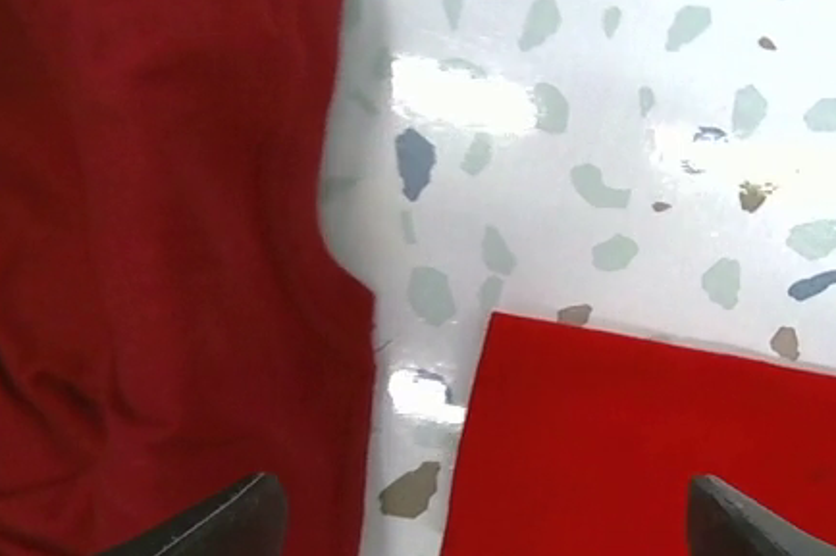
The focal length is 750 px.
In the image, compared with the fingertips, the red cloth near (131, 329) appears higher.
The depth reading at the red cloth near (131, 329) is 16.6 centimetres.
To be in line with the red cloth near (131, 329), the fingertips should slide 7.9 centimetres left.
